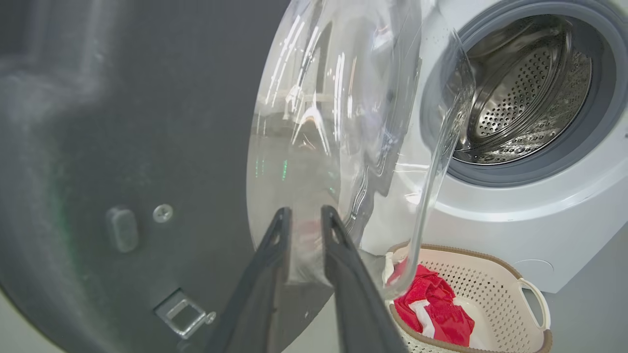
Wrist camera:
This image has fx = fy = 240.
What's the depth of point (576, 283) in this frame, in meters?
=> Estimated at 0.621 m.
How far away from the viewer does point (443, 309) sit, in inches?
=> I'd estimate 19.2 in.
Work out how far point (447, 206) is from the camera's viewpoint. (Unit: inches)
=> Roughly 21.0 in from the viewpoint.
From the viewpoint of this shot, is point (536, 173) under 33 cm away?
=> no
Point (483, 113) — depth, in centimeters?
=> About 68.6 cm.
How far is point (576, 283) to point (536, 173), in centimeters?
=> They're about 44.4 cm apart.
